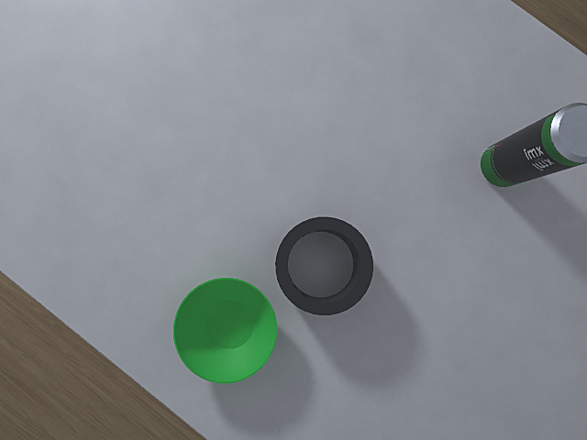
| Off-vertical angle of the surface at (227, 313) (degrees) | 90 |
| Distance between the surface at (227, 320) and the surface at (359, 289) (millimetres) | 153 |
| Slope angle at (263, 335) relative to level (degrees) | 45 |
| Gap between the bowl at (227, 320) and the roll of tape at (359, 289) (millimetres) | 18 |
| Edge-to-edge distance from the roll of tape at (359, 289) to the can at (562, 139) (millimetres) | 167 |
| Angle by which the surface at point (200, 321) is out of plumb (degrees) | 51 |
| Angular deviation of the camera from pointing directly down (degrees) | 5 |
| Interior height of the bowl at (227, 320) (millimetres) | 32 |
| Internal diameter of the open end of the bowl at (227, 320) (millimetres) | 106 |
